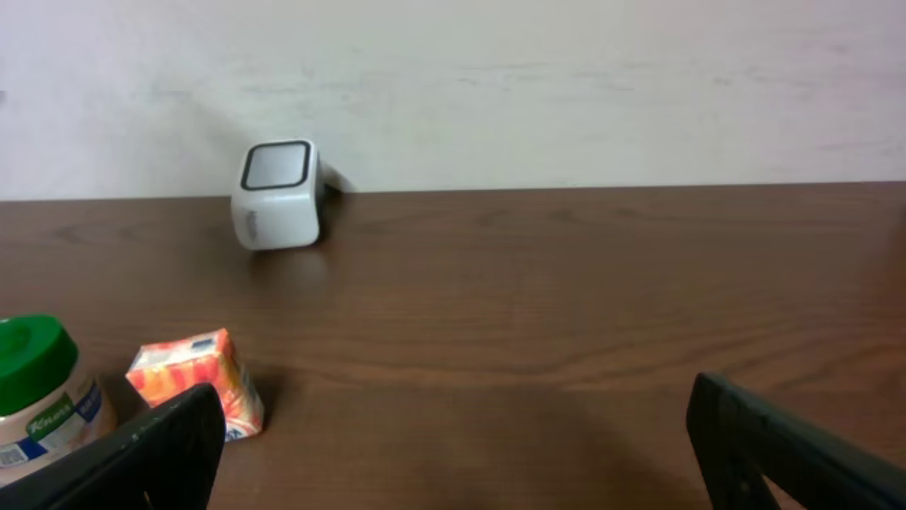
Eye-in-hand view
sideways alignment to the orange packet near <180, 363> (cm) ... 15 left
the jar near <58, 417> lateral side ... left
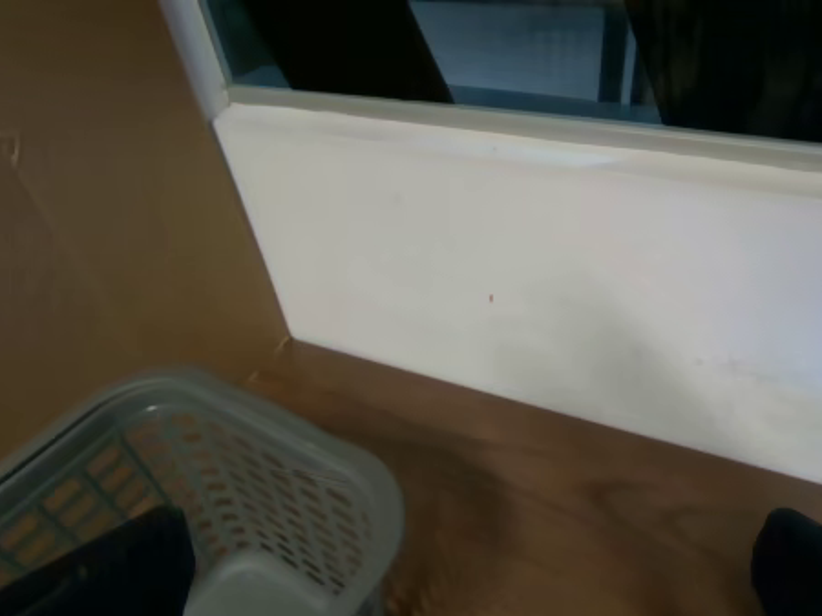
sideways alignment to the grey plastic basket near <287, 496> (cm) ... 15 left
